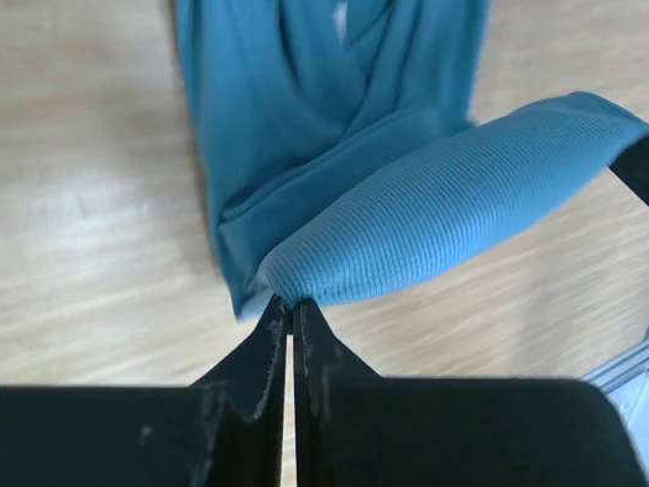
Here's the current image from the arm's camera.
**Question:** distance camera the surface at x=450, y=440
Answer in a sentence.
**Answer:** I'd say 1.3in.

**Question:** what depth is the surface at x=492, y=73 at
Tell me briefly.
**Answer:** 11.5in from the camera.

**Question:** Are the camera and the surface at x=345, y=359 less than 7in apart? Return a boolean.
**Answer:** true

